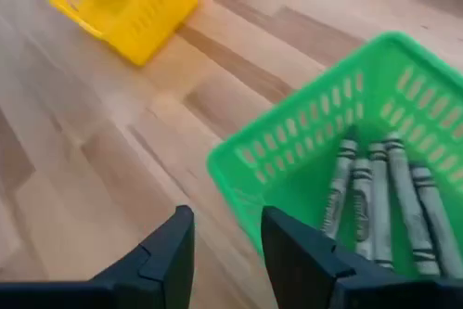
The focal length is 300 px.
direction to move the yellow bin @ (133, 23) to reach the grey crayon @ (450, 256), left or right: right
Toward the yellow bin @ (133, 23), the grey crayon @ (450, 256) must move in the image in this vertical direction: up.
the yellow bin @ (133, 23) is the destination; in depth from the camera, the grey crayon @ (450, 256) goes farther
